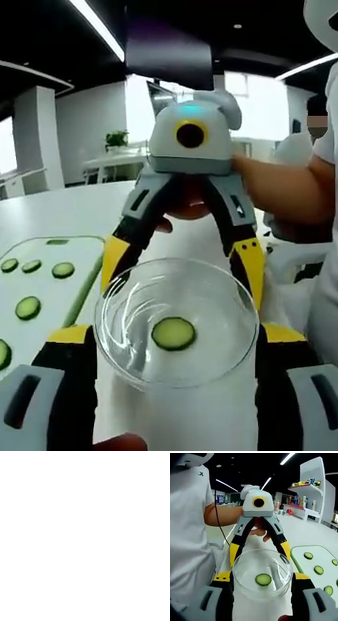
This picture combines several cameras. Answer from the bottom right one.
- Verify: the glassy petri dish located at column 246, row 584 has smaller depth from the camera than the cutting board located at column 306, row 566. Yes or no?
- yes
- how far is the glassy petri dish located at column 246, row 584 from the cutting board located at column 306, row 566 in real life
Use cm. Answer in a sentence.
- Between the cutting board located at column 306, row 566 and the glassy petri dish located at column 246, row 584, the distance is 15.5 cm.
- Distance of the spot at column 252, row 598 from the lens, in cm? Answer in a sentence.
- The spot at column 252, row 598 has a depth from the camera of 9.2 cm.
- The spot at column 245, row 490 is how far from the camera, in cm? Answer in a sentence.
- In camera coordinates, the spot at column 245, row 490 has a depth of 15.4 cm.
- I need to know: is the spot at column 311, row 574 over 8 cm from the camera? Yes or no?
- yes
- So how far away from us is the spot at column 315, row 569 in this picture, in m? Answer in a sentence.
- Looking through the camera, the spot at column 315, row 569 is about 0.128 m away.
